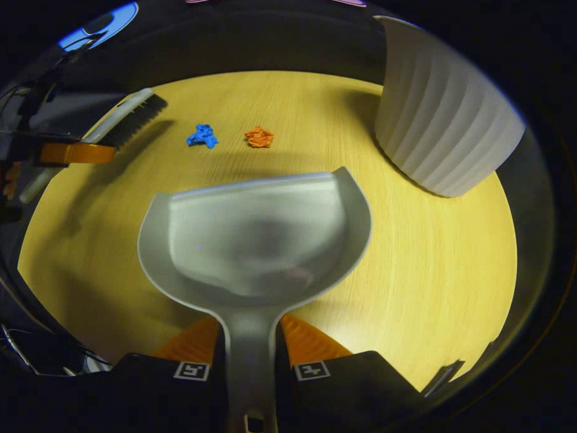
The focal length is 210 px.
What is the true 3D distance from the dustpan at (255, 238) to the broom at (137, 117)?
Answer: ~9.6 in
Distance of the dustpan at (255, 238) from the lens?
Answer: ~6.4 in
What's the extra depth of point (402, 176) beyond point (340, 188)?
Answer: ~2.5 in
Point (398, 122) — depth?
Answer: ~7.7 in
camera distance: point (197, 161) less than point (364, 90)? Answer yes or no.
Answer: yes
